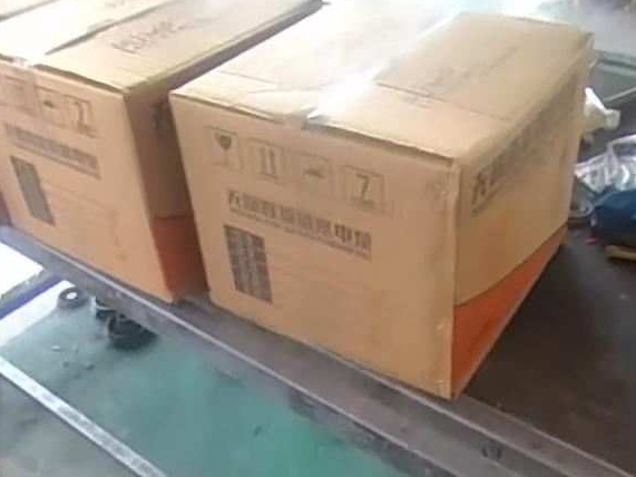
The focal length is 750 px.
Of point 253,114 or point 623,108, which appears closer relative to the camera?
point 253,114

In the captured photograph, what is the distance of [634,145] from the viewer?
46.42 inches

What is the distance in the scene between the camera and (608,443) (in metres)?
0.80

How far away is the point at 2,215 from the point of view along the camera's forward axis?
1.18 meters

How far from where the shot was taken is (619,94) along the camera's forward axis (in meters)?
1.37

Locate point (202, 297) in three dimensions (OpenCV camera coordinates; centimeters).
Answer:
(-15.6, 7.9, 101.9)

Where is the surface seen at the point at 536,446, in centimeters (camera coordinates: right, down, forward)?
(23.4, 22.3, 79.6)

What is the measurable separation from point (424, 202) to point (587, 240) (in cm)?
45.5

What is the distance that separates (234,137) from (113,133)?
182mm

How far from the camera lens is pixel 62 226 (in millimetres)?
1089

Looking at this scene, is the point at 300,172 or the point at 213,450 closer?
the point at 300,172

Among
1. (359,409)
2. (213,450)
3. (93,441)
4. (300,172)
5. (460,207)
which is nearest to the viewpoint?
(460,207)

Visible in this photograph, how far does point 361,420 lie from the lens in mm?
831

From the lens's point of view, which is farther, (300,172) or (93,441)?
(93,441)

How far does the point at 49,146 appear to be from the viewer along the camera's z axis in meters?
0.99

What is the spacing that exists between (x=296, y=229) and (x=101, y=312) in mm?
1424

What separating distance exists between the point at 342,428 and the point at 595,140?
70.1cm

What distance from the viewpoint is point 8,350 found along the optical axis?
83.65 inches

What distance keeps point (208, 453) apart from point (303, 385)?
1.11 metres

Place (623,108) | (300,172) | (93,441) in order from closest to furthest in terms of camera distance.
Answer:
(300,172) → (623,108) → (93,441)

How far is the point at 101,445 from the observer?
160.4 centimetres

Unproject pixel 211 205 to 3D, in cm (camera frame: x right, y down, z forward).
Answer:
(-12.7, -3.9, 90.2)

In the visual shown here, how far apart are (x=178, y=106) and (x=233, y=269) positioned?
216 millimetres
